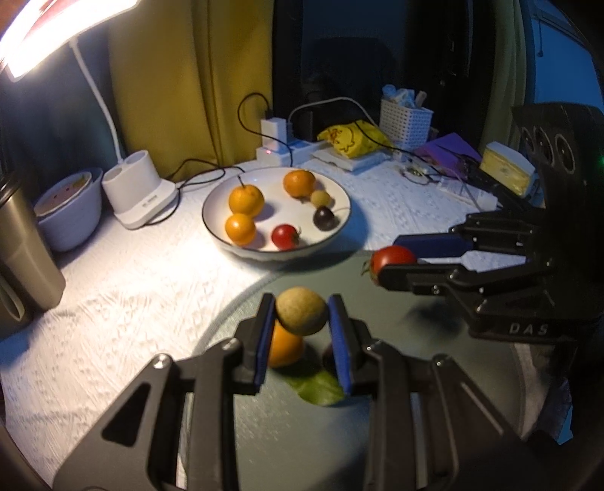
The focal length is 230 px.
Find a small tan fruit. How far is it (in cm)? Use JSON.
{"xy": [321, 198], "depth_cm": 28.1}
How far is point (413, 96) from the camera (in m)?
0.408
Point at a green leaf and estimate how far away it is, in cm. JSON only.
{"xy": [321, 389], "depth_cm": 13.9}
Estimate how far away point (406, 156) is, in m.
0.423
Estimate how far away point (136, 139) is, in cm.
27.1
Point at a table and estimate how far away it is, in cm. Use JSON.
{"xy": [113, 302], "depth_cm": 17.7}
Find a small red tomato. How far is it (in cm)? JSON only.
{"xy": [285, 236], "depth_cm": 22.3}
